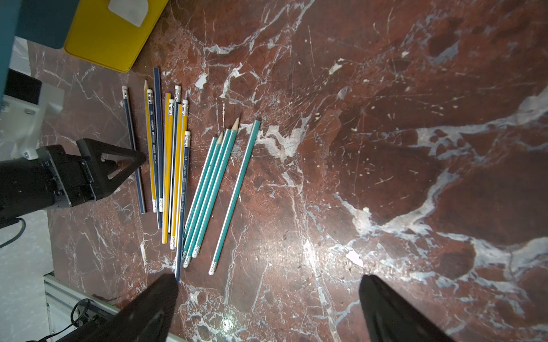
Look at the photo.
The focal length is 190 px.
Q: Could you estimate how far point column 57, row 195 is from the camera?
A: From where the picture was taken, point column 57, row 195 is about 21.9 cm away.
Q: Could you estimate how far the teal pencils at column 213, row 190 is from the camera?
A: From where the picture was taken, the teal pencils at column 213, row 190 is about 23.4 cm away.
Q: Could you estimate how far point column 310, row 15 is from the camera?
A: From where the picture was taken, point column 310, row 15 is about 17.8 cm away.
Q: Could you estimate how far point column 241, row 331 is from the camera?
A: From where the picture was taken, point column 241, row 331 is about 23.7 cm away.
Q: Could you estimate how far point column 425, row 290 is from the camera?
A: From where the picture was taken, point column 425, row 290 is about 15.3 cm away.
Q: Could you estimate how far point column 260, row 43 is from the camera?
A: From where the picture was taken, point column 260, row 43 is about 20.1 cm away.
